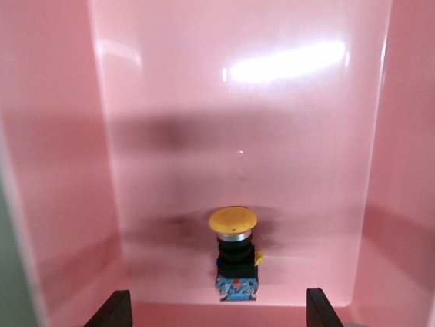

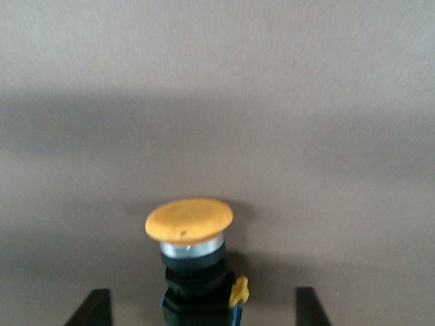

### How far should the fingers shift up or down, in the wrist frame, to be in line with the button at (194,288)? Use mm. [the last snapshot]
Shift 7 mm up to line up.

